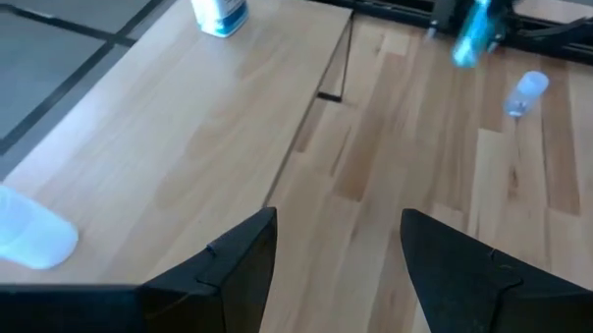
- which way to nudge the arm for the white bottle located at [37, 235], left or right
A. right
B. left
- B. left
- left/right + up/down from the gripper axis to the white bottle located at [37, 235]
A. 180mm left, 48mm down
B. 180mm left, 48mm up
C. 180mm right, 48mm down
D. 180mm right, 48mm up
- A. 180mm left, 48mm down
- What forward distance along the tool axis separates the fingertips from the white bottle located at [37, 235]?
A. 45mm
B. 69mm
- B. 69mm
